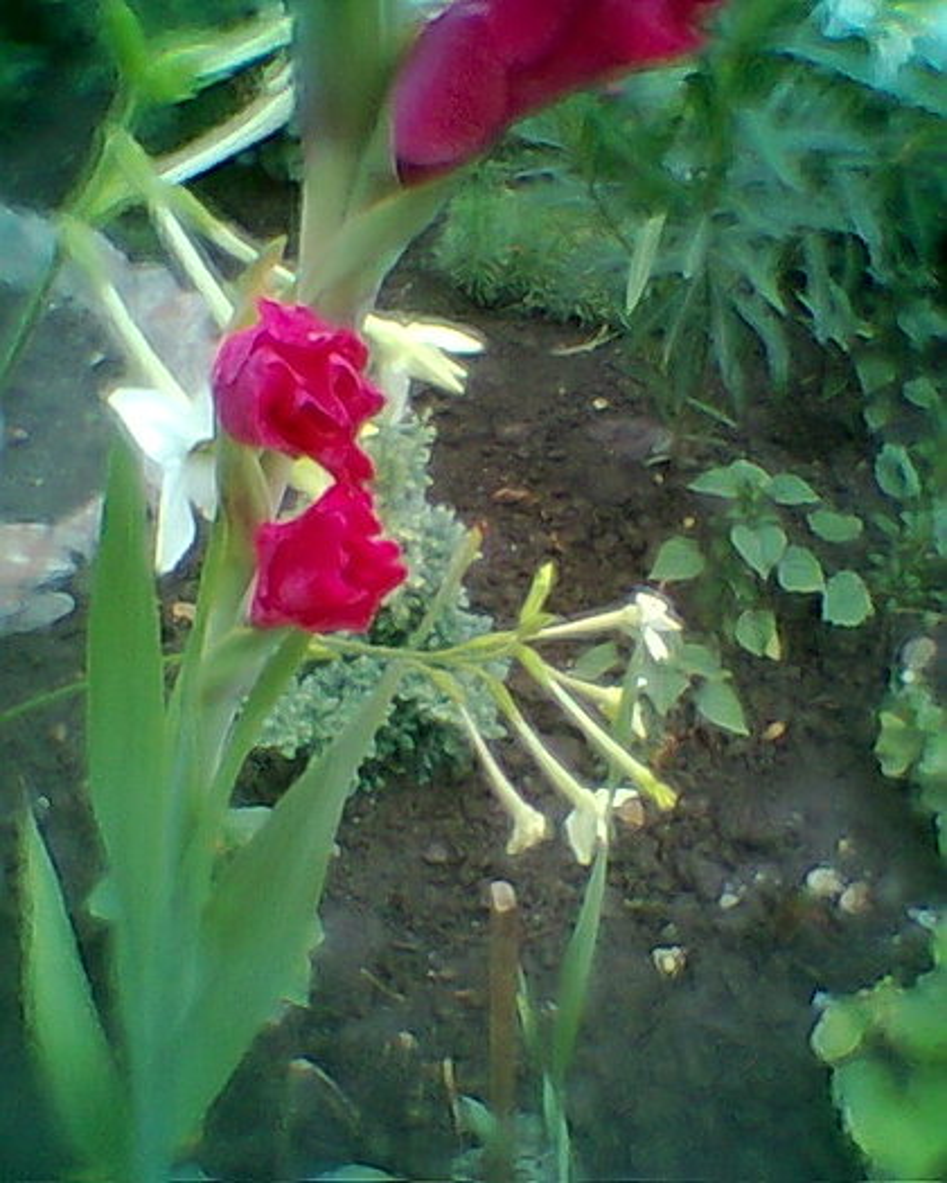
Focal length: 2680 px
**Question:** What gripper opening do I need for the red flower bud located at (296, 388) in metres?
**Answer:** 0.074

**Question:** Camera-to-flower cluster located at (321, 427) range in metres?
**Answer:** 1.062

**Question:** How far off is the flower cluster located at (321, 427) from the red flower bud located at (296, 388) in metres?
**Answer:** 0.024

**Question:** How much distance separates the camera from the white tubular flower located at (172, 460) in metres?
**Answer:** 1.197

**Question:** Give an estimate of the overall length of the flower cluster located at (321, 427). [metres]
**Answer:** 0.131

